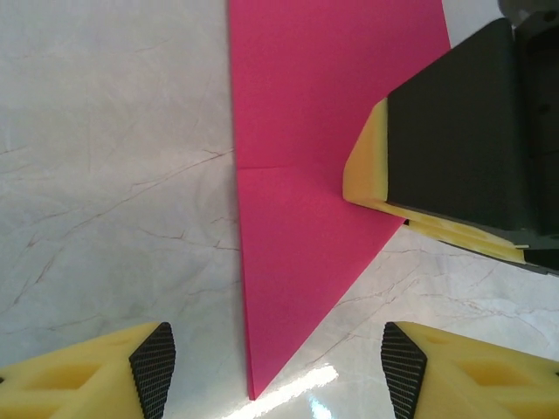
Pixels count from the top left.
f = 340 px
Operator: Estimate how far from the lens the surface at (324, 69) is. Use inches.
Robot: 7 in
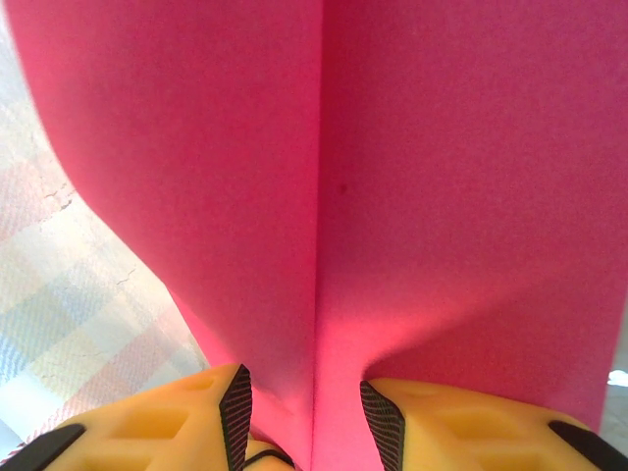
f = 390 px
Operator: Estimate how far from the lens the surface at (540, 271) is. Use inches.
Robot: 2 in
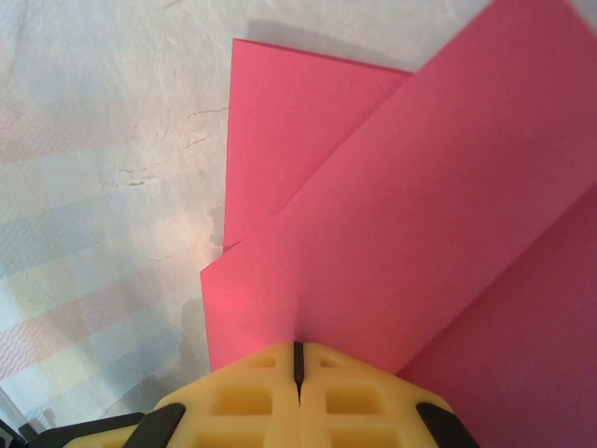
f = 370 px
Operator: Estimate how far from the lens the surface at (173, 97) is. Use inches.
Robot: 4 in
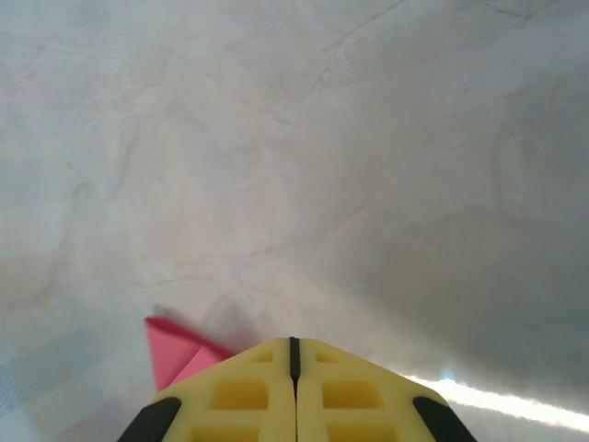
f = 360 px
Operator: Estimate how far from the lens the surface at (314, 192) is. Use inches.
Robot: 4 in
